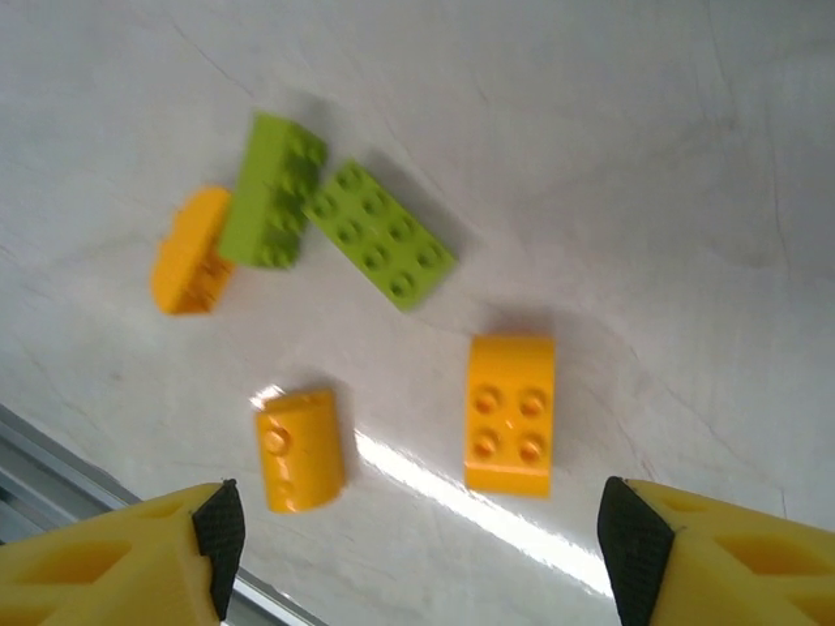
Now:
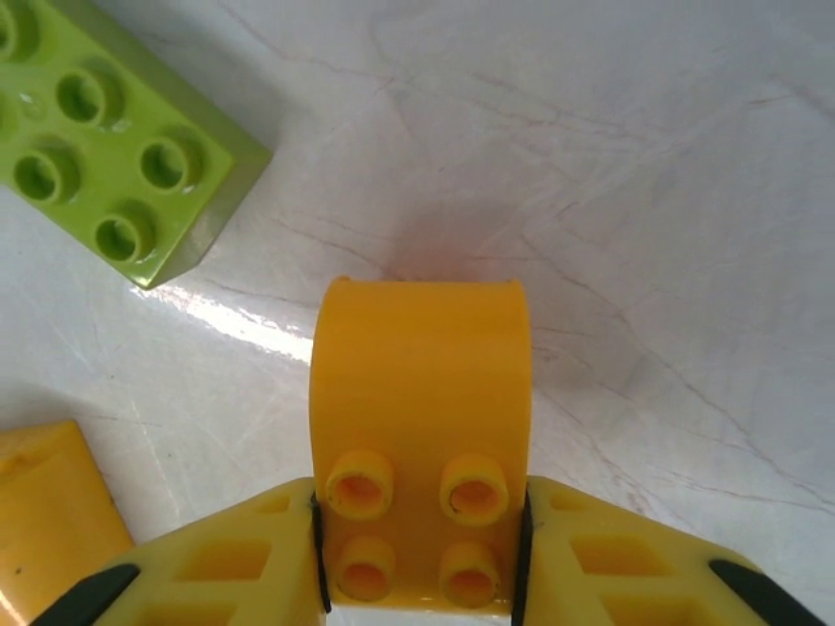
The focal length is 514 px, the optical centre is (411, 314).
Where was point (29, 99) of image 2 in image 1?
[374, 229]
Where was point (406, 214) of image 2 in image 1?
[522, 290]
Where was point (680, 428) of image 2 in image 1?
[671, 417]
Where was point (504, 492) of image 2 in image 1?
moved
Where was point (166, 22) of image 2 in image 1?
[423, 204]
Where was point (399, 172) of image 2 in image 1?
[521, 271]
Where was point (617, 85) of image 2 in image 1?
[625, 236]
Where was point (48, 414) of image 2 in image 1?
[320, 386]
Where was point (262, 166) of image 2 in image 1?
[457, 264]
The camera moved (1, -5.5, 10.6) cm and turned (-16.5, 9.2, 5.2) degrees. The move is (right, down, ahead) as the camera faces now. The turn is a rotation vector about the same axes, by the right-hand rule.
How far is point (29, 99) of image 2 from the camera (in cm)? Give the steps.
Match in image 1: (374, 229)
Lens distortion: small
Without the rotation = (374, 229) rotated by (16.5, -9.2, -5.2) degrees = (265, 68)
Shift in x = 265 - 29 = 236 px
Pixels from centre = 265 - 411 = -146 px
Depth = (focal length × move right - pixels from centre × move ahead) / shift = (514 × 1 - (-146) × 10.6) / 236 = (514 - (-1547.6)) / 236 = 2061.6 / 236 = 8.7 cm
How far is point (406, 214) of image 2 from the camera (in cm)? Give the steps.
Match in image 1: (522, 290)
Lens distortion: small
Without the rotation = (522, 290) rotated by (16.5, -9.2, -5.2) degrees = (432, 131)
Shift in y = 131 - 214 = -83 px
Pixels from centre = 131 - 314 = -183 px
Depth = (focal length × move down - pixels from centre × move ahead) / shift = (514 × (-5.5) - (-183) × 10.6) / (-83) = (-2827 - (-1939.8)) / (-83) = -887.2 / (-83) = 10.7 cm
